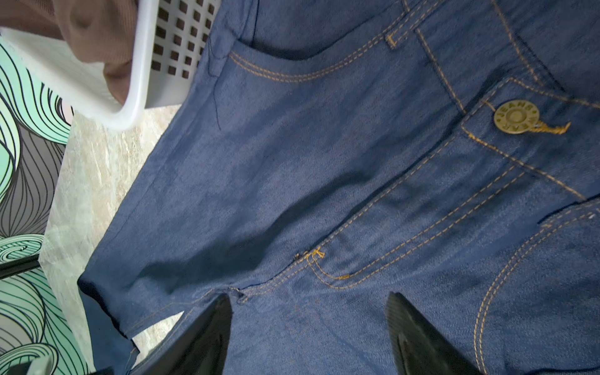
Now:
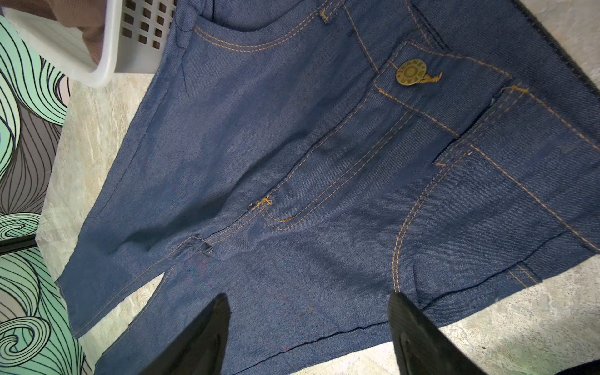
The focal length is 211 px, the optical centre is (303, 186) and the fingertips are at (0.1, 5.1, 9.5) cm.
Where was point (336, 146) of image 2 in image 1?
[408, 196]
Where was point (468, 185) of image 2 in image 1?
[581, 250]
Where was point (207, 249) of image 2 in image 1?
[240, 297]
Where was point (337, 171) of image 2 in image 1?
[412, 228]
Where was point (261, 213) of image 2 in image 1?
[311, 267]
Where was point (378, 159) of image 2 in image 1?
[474, 222]
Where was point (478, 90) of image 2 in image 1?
out of view
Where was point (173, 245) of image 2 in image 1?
[202, 293]
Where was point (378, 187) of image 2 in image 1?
[470, 253]
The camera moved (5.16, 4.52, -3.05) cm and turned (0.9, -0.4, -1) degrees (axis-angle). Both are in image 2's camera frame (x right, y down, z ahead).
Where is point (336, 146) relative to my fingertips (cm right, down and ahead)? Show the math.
Same point in image 1: (408, 196)
Lens distortion: small
With the camera's turn undone = (408, 196) rotated by (-0.9, 0.4, 1) degrees = (410, 201)
Parallax in x = 410 − 336 = 74 px
Pixels from centre = 410 − 303 = 107 px
Depth = (focal length × move right − pixels from centre × move ahead) / parallax = (211 × 5.16 − 107 × (-3.05)) / 74 = (1088.76 − (-326.35)) / 74 = 1415.11 / 74 = 19.1 cm
Right of the camera ≈ 3.0 cm
Down from the camera ≈ -3.4 cm
From the fingertips = (right, down, depth) − fingertips = (3.0, -3.4, 19.1) − (0.1, 5.1, 9.5) = (2.9, -8.5, 9.6) cm
Between the fingers? no
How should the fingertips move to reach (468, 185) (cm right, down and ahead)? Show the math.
Same point in image 1: (581, 250)
Lens distortion: small
With the camera's turn undone = (581, 250) rotated by (-0.9, 0.4, 1) degrees = (585, 259)
Parallax in x = 585 − 468 = 117 px
Pixels from centre = 585 − 303 = 282 px
Depth = (focal length × move right − pixels from centre × move ahead) / parallax = (211 × 5.16 − 282 × (-3.05)) / 117 = (1088.76 − (-860.1)) / 117 = 1948.86 / 117 = 16.7 cm
Right of the camera = (x − centre x) × depth / focal length = (468 − 303) × 16.7 / 211 = 13.1 cm
Down from the camera = (y − centre y) × depth / focal length = (185 − 186) × 16.7 / 211 = -0.1 cm
From the fingertips = (right, down, depth) − fingertips = (13.1, -0.1, 16.7) − (0.1, 5.1, 9.5) = (13.0, -5.2, 7.2) cm
Between the fingers? no
